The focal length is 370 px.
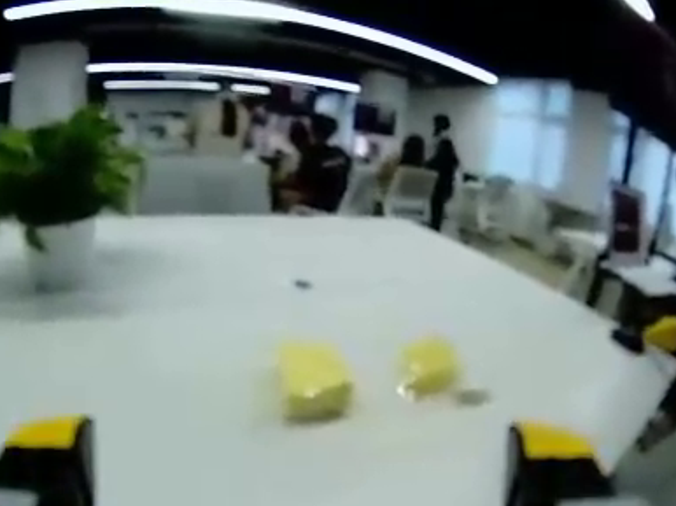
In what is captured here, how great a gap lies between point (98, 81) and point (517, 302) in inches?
220.08

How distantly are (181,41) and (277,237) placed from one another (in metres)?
5.088

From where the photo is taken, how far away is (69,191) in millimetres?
461

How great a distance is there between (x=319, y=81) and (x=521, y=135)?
3.247 meters

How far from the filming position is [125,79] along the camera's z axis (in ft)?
13.804

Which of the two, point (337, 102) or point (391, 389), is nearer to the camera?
point (391, 389)

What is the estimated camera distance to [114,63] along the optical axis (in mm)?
4051

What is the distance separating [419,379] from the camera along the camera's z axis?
0.417 metres

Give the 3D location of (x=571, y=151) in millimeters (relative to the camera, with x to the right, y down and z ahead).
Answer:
(2883, -1218, 3702)

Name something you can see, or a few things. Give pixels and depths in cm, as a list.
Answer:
- white table (163,323): 48.3 cm

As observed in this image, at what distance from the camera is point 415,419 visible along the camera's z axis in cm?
37.6

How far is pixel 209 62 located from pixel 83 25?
6.660 feet

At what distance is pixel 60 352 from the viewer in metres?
0.356

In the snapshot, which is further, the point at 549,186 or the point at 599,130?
the point at 549,186

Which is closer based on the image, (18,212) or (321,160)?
(18,212)

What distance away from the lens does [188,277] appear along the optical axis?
0.646 meters

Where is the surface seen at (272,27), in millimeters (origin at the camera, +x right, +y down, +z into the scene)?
(-811, -3049, 4216)

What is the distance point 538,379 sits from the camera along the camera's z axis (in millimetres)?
470
